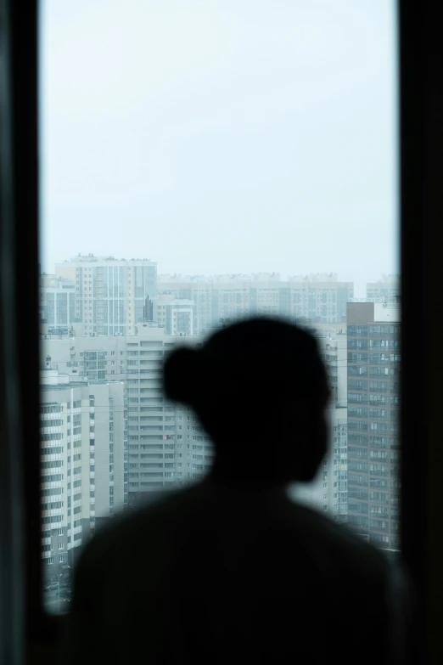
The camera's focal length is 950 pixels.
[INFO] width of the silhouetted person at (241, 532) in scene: 0.5 meters
